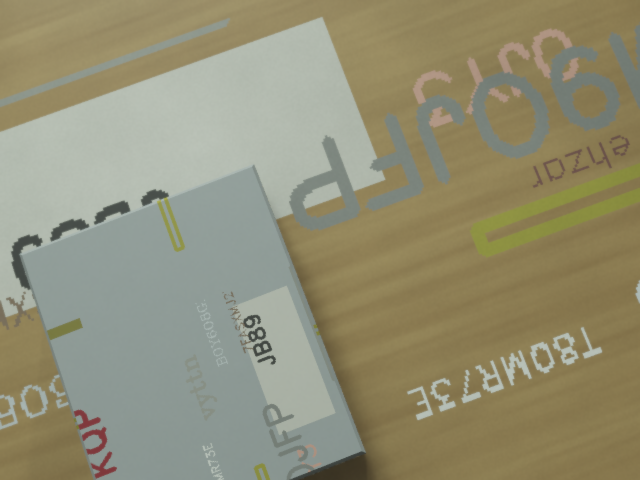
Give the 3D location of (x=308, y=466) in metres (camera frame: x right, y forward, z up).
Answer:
(-0.003, 0.270, -0.058)

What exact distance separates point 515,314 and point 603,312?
0.082ft

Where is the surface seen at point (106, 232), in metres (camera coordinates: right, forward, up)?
(-0.057, 0.285, 0.002)

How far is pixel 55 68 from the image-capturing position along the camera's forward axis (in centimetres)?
32.6

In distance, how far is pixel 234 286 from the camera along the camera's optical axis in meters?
0.281

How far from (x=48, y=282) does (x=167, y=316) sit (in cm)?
3.4

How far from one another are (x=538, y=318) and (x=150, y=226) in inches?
4.43

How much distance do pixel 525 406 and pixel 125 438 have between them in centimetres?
11.1

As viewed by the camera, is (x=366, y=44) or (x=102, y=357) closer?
(x=102, y=357)

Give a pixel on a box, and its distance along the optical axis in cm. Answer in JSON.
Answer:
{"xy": [191, 342], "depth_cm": 27.8}

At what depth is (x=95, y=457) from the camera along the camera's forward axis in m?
0.273

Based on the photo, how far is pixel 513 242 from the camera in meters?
0.309

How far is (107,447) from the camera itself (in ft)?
0.898

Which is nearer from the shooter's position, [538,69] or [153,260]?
[153,260]

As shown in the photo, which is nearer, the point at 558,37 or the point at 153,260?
the point at 153,260

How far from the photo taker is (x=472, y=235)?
310 millimetres

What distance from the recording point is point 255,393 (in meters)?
0.275

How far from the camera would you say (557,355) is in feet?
0.989
